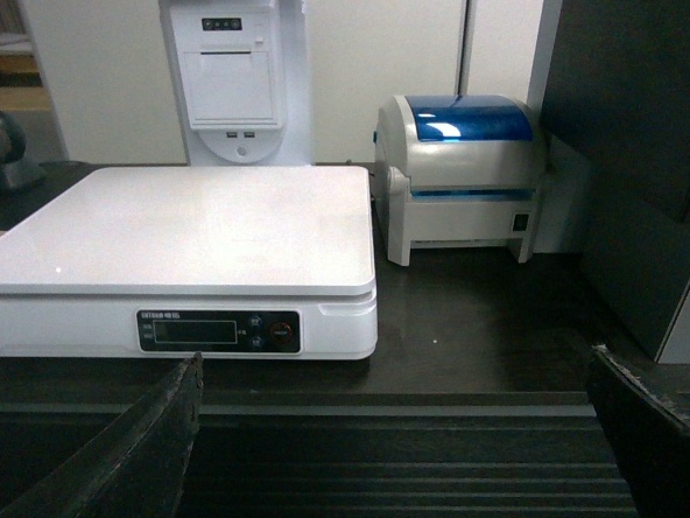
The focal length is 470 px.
Operator: Point <370, 422> to point <627, 338>, how far?
(1) 11.6 cm
(2) 5.3 cm
(3) 25.5 cm
Robot: (3) 25.5 cm
Operator: distance from camera to point <449, 218>?
(1) 32.8 cm
(2) 20.4 cm
(3) 12.7 cm
(4) 52.6 cm
Robot: (4) 52.6 cm
Operator: depth check: point <101, 512> vs point <98, 322>, which is farther
(1) point <98, 322>
(2) point <101, 512>
Robot: (1) point <98, 322>
Operator: What's the depth of point <627, 338> in this frame?
(1) 44.0 cm
(2) 70.3 cm
Robot: (1) 44.0 cm
